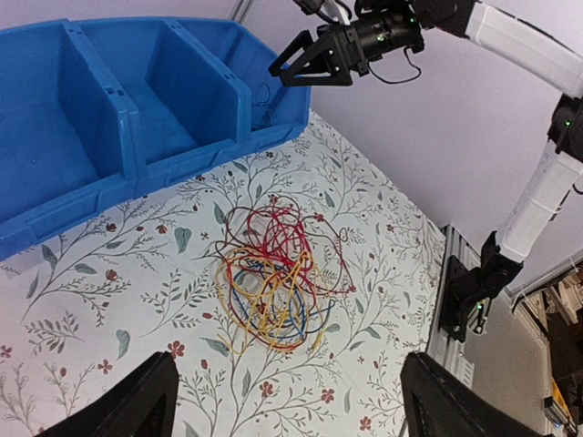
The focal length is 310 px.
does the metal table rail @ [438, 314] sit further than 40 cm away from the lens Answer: yes
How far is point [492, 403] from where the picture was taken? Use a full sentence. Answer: Measured from the camera, point [492, 403] is 41 cm away.
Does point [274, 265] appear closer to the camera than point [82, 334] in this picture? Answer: no
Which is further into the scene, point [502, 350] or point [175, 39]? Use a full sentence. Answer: Of point [502, 350] and point [175, 39], the camera is farther from point [502, 350].
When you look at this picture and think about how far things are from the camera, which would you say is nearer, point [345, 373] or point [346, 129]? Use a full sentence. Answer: Of point [345, 373] and point [346, 129], the one in front from the camera's view is point [345, 373].
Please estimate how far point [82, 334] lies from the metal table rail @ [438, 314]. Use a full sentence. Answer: In the real scene, point [82, 334] and the metal table rail @ [438, 314] are separated by 51 cm, point to point.
